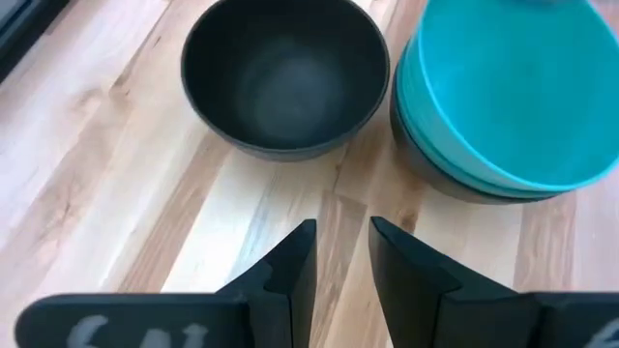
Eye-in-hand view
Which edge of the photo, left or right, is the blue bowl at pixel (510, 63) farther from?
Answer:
left
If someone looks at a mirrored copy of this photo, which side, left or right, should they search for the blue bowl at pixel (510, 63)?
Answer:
left
